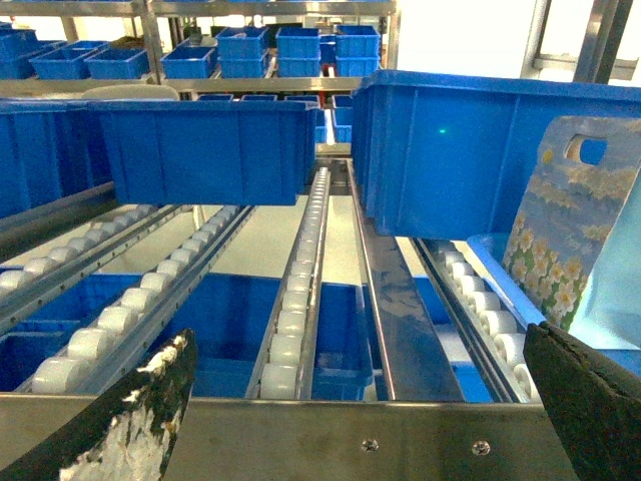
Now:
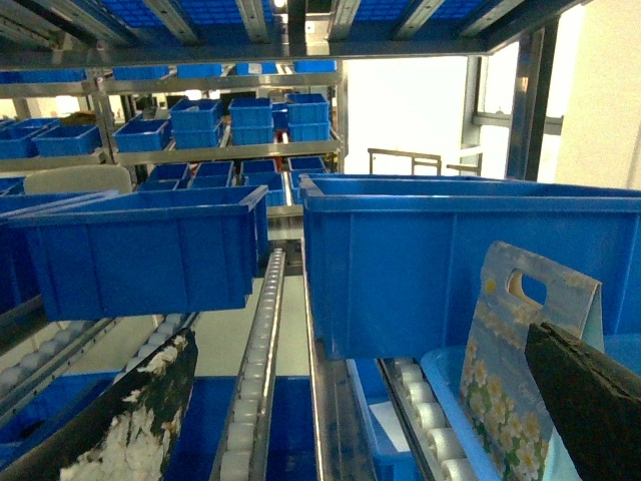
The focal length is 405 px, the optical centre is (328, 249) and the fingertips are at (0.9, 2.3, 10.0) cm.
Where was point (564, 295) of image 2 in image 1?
[625, 142]
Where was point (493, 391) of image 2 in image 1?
[537, 251]
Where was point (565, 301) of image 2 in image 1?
[625, 147]
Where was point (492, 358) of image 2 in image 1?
[540, 223]
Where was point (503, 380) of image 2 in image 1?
[549, 239]
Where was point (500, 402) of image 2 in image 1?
[543, 258]
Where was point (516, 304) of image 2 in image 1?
[572, 166]
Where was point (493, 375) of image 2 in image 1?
[539, 237]
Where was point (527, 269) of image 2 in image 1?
[589, 132]
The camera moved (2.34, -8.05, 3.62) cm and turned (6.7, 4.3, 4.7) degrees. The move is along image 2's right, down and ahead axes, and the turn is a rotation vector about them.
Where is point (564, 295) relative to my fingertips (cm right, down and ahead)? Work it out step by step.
Match in image 1: (625, 142)
Lens distortion: small
With the camera's turn undone = (625, 142) rotated by (-6.7, -4.3, -4.7) degrees = (567, 174)
Parallax in y = 174 - 295 = -121 px
Pixels from centre = 174 - 249 = -75 px
Depth = (focal length * move down - pixels from centre * move ahead) / parallax = (405 * (-8.05) - (-75) * 3.62) / (-121) = (-3260.25 - (-271.5)) / (-121) = -2988.75 / (-121) = 24.7 cm
Right of the camera: about 14.6 cm
Down from the camera: about 2.8 cm
Offset = (right, down, depth) - fingertips = (14.6, 2.8, 24.7) - (0.9, 2.3, 10.0) = (13.7, 0.5, 14.7) cm
Between the fingers? no
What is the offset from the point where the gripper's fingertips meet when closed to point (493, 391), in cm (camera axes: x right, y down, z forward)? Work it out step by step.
Match in image 1: (537, 251)
Lens distortion: small
With the camera's turn undone = (537, 251) rotated by (-6.7, -4.3, -4.7) degrees = (502, 282)
Parallax in y = 282 - 391 = -109 px
Pixels from centre = 282 - 249 = 33 px
Depth = (focal length * move down - pixels from centre * move ahead) / parallax = (405 * (-8.05) - 33 * 3.62) / (-109) = (-3260.25 - 119.46) / (-109) = -3379.71 / (-109) = 31.0 cm
Right of the camera: about 12.8 cm
Down from the camera: about 11.0 cm
Offset = (right, down, depth) - fingertips = (12.8, 11.0, 31.0) - (0.9, 2.3, 10.0) = (11.9, 8.7, 21.0) cm
Between the fingers? no
